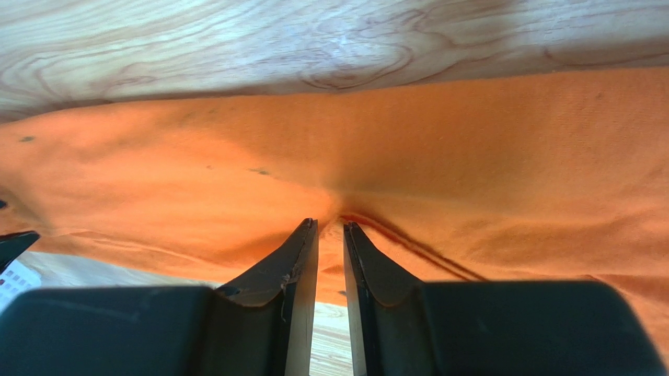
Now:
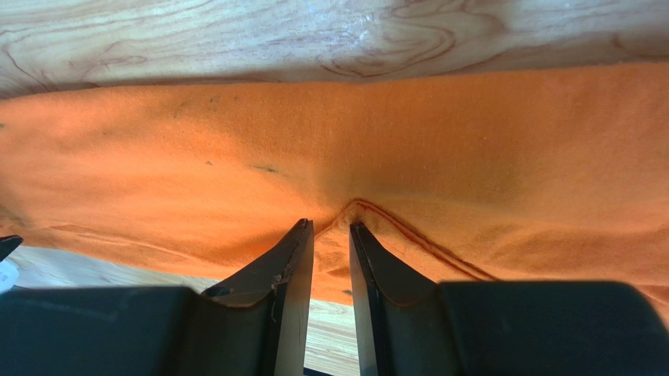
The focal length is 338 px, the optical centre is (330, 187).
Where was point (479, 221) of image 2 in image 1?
[448, 217]
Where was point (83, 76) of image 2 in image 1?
[102, 95]
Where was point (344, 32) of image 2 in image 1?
[319, 51]
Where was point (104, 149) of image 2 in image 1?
[118, 159]
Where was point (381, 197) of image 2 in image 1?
[361, 197]
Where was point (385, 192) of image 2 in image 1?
[363, 192]
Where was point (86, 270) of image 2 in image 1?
[102, 278]
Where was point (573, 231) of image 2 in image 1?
[533, 225]
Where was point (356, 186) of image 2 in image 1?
[337, 187]
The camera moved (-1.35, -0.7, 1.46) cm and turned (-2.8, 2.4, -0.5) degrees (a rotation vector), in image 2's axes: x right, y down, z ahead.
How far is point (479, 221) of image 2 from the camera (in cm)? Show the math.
Match in image 1: (448, 217)
Lens distortion: small
Corrected for the turn = (448, 217) rotated by (2.8, -2.4, 0.5) degrees = (432, 201)
Disparity in x = 432 - 479 = -47 px
Pixels from centre = 432 - 330 = 102 px
Depth = (focal length * move right - pixels from centre * move ahead) / disparity = (338 * (-1.35) - 102 * 1.46) / (-47) = (-456.3 - 148.92) / (-47) = -605.22 / (-47) = 12.9 cm
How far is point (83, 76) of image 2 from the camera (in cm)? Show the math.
Match in image 1: (102, 95)
Lens distortion: small
Corrected for the turn = (102, 95) rotated by (2.8, -2.4, 0.5) degrees = (78, 72)
Disparity in x = 78 - 83 = -5 px, too small to triangulate
Estimated depth ≈ 16.3 cm
